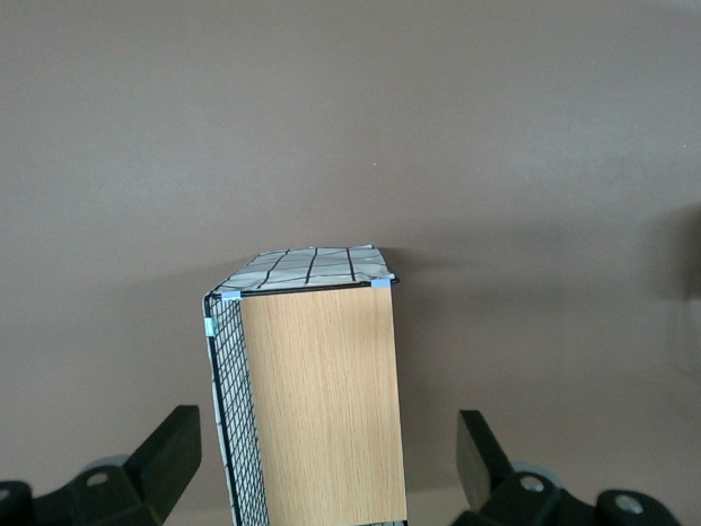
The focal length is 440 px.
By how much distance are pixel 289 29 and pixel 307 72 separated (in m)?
0.05

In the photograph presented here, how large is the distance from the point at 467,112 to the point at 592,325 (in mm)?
330

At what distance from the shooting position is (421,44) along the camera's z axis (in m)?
0.53

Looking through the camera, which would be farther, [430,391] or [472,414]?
[430,391]

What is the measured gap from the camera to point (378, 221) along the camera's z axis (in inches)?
22.25

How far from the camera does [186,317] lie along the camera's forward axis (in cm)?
57.3

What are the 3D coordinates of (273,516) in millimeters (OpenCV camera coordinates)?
(-79, 261, 446)

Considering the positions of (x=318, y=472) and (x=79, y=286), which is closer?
(x=318, y=472)

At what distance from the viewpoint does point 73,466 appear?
61.0 centimetres

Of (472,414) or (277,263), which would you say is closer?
(472,414)

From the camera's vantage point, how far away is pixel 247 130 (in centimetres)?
54.6

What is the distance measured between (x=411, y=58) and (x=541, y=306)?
361mm

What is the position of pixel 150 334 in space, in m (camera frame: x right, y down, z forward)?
(-0.263, 0.095, 0.577)

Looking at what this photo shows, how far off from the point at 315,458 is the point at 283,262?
21.4cm

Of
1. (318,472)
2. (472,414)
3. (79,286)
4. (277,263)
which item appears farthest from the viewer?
(79,286)

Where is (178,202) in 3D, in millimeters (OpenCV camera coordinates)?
(-216, -76, 555)

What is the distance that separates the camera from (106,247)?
1.842ft

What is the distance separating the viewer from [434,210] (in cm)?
56.2

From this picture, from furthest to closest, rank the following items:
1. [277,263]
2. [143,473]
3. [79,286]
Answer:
1. [79,286]
2. [277,263]
3. [143,473]

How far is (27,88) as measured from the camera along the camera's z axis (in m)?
0.54

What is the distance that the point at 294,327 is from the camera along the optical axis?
39.4cm

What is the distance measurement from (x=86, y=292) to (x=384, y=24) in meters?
0.51

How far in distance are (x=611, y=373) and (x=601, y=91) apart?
373mm
